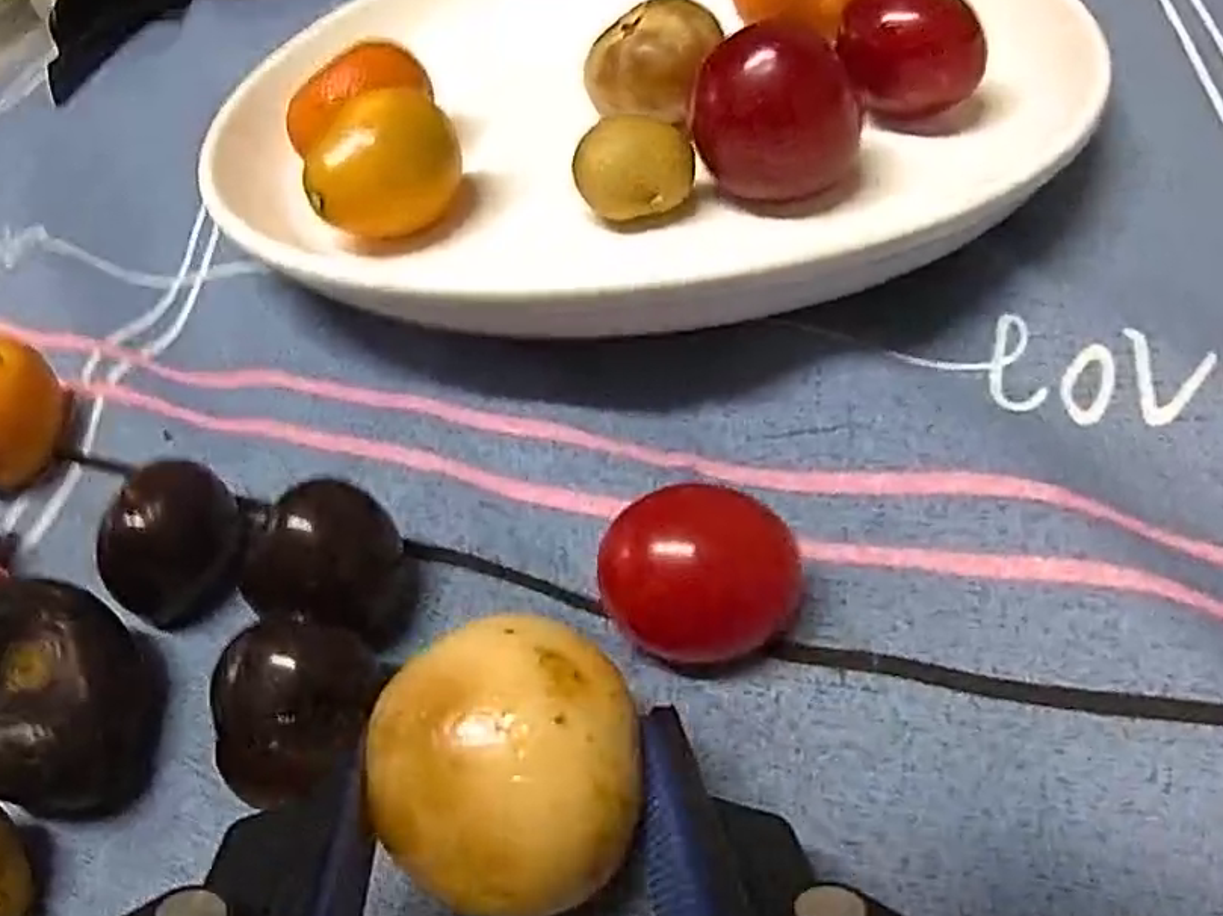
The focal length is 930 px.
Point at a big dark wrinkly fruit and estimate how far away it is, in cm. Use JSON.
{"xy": [38, 696], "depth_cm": 14.7}
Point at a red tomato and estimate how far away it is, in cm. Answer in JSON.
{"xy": [697, 573], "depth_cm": 13.0}
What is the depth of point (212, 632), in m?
0.175
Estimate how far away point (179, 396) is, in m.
0.224
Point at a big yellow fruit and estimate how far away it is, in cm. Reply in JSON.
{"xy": [501, 765], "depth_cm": 10.6}
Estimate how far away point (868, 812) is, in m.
0.119
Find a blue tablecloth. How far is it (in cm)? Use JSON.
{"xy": [1054, 875], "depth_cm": 10.3}
